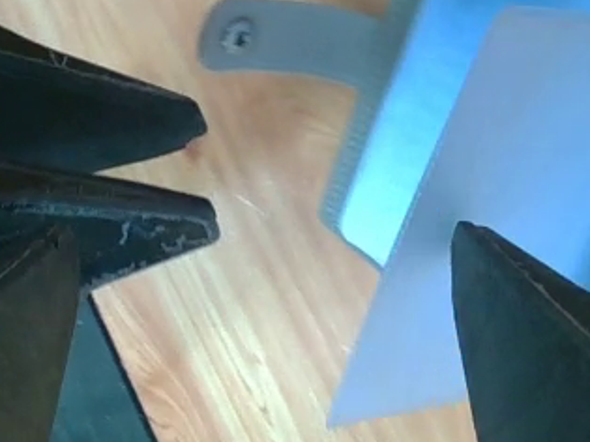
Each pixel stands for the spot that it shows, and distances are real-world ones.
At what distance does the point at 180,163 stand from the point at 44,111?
5.15 inches

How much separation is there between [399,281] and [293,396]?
0.129m

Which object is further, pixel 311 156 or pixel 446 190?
pixel 311 156

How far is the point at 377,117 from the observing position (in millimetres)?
213

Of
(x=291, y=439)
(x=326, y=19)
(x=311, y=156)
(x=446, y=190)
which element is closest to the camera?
(x=446, y=190)

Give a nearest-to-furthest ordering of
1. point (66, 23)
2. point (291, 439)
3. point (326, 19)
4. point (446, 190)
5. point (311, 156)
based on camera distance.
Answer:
1. point (446, 190)
2. point (326, 19)
3. point (311, 156)
4. point (291, 439)
5. point (66, 23)

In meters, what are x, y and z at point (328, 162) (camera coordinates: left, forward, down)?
(-0.010, 0.246, -0.018)

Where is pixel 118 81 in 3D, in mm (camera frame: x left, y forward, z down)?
(40, 177, -31)

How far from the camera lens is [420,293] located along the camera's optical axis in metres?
0.164

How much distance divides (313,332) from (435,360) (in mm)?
94

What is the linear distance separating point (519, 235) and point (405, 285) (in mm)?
25

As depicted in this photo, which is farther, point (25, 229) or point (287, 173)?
point (287, 173)

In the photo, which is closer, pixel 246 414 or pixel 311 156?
pixel 311 156

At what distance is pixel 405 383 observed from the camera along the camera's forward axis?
178mm

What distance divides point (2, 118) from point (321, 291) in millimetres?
122

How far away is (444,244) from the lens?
158mm

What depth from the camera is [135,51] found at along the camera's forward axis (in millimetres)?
313

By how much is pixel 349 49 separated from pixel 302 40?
0.015m

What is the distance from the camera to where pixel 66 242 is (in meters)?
0.139

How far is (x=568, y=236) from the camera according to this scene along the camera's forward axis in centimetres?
17.2

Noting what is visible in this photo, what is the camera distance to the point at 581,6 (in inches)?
6.54

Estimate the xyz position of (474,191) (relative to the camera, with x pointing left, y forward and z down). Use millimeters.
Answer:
(-33, 151, -6)

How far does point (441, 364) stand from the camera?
0.176m
